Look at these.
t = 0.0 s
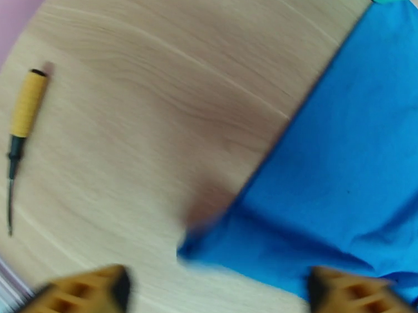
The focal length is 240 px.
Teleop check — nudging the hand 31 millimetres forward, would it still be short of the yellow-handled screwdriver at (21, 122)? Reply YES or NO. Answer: YES
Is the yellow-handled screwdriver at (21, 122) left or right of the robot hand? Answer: left
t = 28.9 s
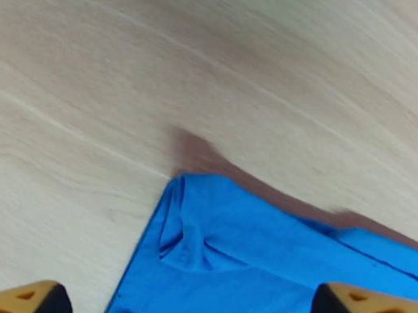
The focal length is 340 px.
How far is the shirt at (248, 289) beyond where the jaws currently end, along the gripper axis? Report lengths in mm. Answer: 98 millimetres
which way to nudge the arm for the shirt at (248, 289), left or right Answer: right
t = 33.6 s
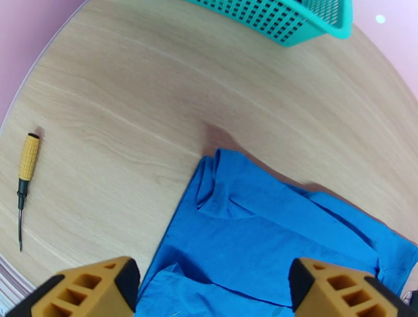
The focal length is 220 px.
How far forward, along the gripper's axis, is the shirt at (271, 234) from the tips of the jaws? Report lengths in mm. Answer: 121 millimetres
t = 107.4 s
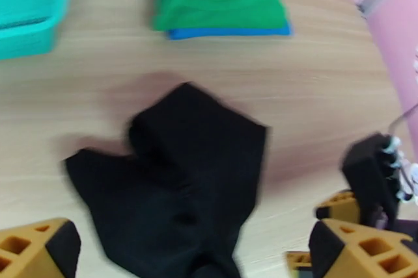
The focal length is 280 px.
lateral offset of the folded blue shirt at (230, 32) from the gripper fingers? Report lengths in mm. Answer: 70 millimetres right
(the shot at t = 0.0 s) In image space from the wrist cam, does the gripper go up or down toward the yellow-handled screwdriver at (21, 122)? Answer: up
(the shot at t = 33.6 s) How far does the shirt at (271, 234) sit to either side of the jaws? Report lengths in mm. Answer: 70 millimetres right
